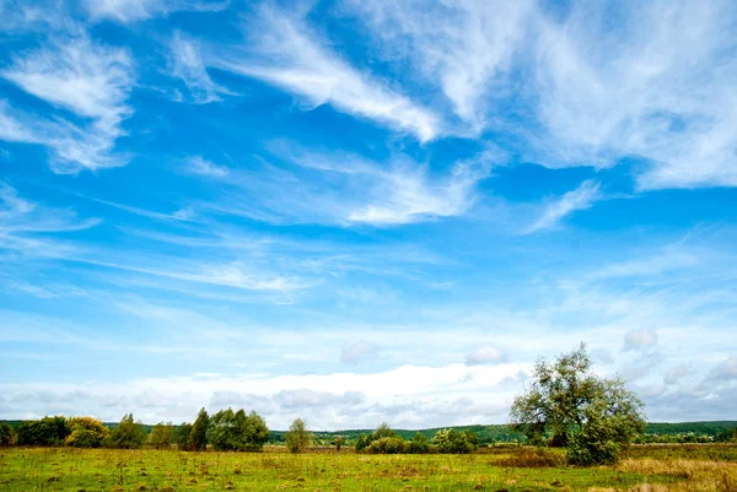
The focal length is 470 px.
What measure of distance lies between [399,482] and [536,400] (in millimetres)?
32554

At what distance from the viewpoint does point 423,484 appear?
2836 cm

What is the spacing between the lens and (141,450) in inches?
2504

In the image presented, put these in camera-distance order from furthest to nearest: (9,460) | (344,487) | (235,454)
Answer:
(235,454), (9,460), (344,487)

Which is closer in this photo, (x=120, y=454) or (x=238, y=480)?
(x=238, y=480)

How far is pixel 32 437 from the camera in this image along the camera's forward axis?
256 feet

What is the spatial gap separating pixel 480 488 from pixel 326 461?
89.4 ft

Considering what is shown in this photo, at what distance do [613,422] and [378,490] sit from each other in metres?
28.5

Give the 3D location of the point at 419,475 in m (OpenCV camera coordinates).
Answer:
(3.64, 16.42, 33.50)

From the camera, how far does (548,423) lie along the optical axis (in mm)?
55500

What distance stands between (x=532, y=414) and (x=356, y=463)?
22.9 m

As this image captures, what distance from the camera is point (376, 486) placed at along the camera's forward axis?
90.3 feet

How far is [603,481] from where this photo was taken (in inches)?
1101

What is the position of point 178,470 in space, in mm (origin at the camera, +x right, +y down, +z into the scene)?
(-14399, 17055, 35562)

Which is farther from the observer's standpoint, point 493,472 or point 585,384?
point 585,384

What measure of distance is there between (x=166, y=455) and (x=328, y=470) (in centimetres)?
2544

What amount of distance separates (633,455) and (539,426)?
1016 cm

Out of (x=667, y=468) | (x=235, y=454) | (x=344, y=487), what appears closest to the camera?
(x=344, y=487)

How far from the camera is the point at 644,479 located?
27.3 metres

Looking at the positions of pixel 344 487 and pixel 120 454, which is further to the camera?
pixel 120 454

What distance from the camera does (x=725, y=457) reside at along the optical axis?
1967 inches

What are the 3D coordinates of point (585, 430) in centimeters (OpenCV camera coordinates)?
(1924, 1635, 4159)

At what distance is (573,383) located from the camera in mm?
54906
